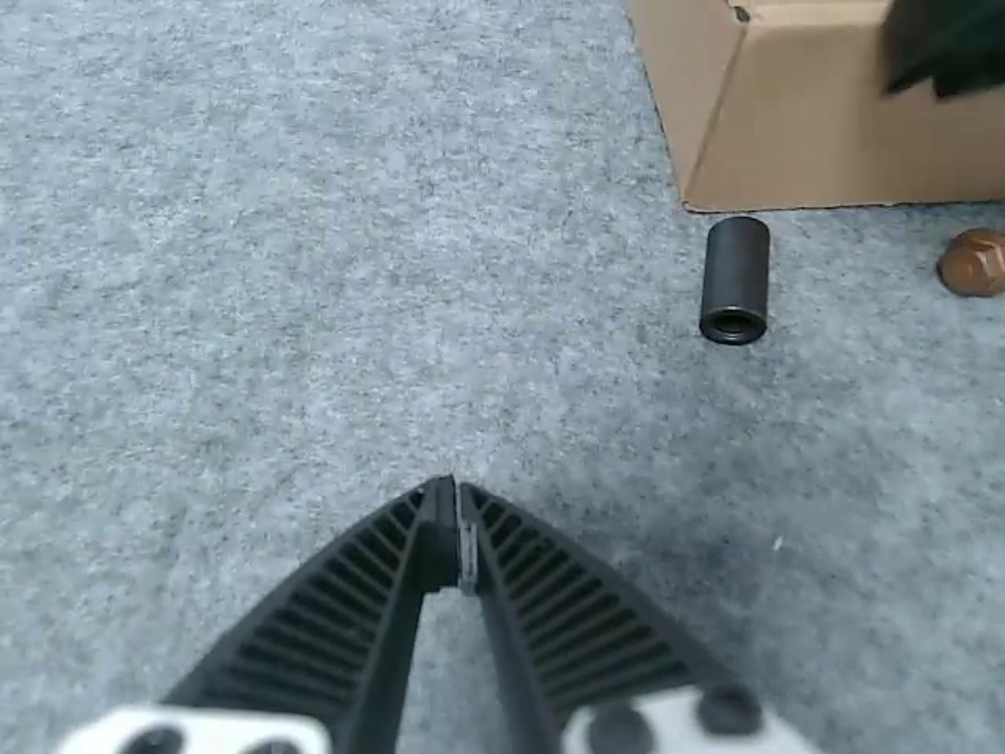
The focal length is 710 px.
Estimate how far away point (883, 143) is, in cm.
21.0
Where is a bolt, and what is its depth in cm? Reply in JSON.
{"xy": [974, 259], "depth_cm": 20.6}
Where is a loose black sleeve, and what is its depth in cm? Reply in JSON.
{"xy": [735, 278], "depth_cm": 20.0}
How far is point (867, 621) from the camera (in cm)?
16.9
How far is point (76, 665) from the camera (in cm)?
16.2
